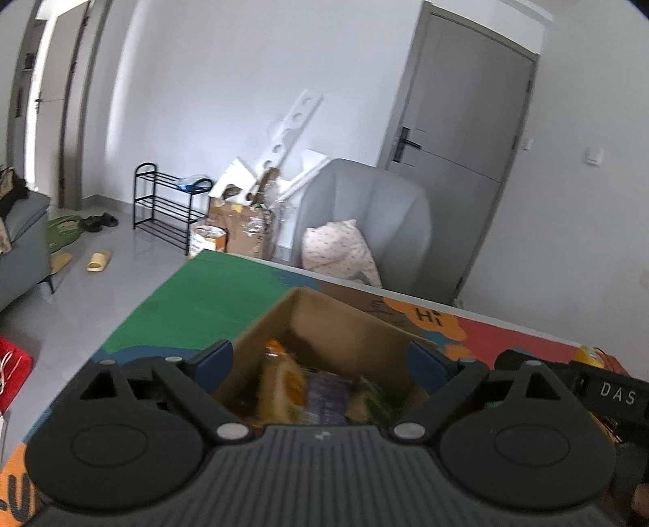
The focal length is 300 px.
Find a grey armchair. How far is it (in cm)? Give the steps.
Pixel: (388, 207)
Edge pixels: (300, 207), (430, 240)
Apparent size = √((430 − 300)² + (240 − 207)²) = 134 px
True size ≈ 46.3 cm
Distance = focal length × true size / apparent size = 300 × 46.3 / 134 = 103.7 cm
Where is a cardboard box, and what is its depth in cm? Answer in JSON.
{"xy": [352, 344], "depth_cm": 30.2}
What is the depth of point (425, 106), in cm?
161.8
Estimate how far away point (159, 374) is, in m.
0.080
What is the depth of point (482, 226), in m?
1.882
